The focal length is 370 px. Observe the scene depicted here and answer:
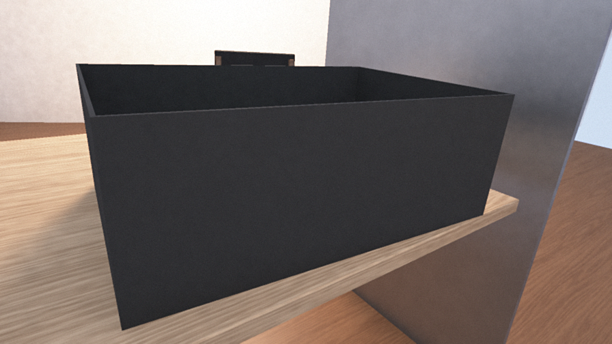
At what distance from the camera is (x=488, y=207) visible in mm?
710

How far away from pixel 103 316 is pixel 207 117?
0.24 meters

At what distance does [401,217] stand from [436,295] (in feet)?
2.41

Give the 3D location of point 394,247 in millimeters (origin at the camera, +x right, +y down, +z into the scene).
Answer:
(133, 113, 554)

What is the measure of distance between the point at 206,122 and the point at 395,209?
311 millimetres

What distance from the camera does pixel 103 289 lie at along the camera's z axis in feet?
1.41

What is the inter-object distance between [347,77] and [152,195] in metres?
0.66

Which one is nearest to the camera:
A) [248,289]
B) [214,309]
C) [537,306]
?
[214,309]

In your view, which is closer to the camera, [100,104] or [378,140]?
[378,140]

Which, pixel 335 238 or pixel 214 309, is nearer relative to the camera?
pixel 214 309

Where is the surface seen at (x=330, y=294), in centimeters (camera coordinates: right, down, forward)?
(3.1, 15.7, 47.3)

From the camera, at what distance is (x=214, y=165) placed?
1.197ft

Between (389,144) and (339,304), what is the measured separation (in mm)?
1080

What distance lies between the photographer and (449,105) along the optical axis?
0.52 meters

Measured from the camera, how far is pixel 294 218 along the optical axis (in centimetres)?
44.2

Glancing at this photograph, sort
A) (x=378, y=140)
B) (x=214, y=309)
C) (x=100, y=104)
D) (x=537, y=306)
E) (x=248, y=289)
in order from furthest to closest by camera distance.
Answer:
(x=537, y=306) → (x=100, y=104) → (x=378, y=140) → (x=248, y=289) → (x=214, y=309)

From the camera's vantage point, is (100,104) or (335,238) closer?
(335,238)

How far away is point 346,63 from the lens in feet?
4.28

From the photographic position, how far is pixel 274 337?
1.24 meters

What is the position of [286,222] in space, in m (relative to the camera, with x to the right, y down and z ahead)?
(-0.023, 0.060, 0.438)

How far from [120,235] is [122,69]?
41.3 cm

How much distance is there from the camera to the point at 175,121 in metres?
0.33

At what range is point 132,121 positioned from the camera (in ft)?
1.02
